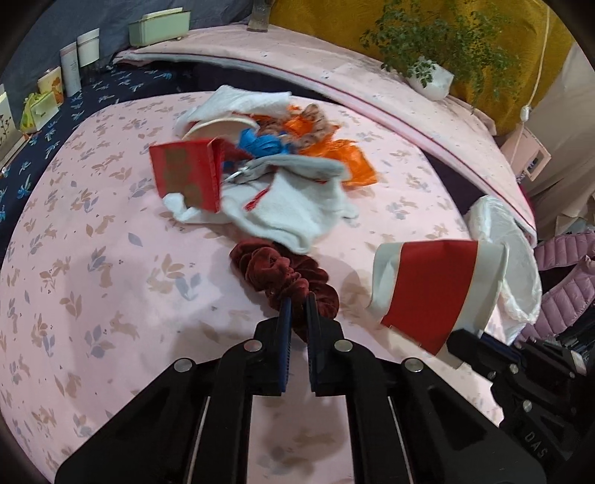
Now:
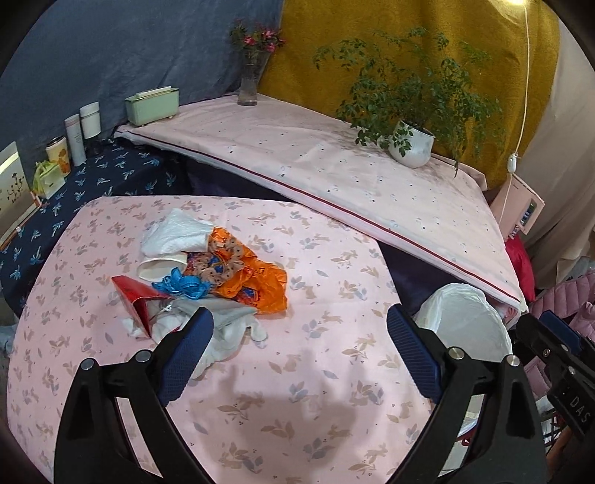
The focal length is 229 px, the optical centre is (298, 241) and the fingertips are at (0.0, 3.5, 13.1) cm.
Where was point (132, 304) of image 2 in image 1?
[198, 155]
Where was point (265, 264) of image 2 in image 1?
[342, 140]
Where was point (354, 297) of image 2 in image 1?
[420, 188]
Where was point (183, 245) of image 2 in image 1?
[260, 102]
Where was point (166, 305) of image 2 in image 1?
[240, 167]
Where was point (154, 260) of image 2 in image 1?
[216, 122]
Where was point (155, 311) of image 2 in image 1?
[223, 175]
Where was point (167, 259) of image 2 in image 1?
[234, 120]
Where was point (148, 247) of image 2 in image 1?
[203, 112]
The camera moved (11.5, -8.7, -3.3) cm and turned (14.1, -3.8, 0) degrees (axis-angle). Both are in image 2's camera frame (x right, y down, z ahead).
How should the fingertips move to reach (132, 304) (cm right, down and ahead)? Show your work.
Same point in image 1: (198, 155)
Lens distortion: too large to triangulate
Depth ≈ 17.8 cm
Right of the camera ≈ -16.6 cm
Down from the camera ≈ 6.2 cm
From the fingertips = (right, down, depth) - fingertips = (-16.6, 6.2, 17.8) - (0.0, 3.5, 13.1) = (-16.6, 2.7, 4.7) cm
Is that point where the fingertips would close? no
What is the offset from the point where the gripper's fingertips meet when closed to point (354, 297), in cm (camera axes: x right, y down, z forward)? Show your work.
Same point in image 1: (420, 188)
Lens distortion: too large to triangulate
Depth ≈ 32.6 cm
Right of the camera ≈ 8.3 cm
Down from the camera ≈ 8.2 cm
From the fingertips = (right, down, depth) - fingertips = (8.3, 8.2, 32.6) - (0.0, 3.5, 13.1) = (8.3, 4.7, 19.5) cm
Is that point where the fingertips would close? no
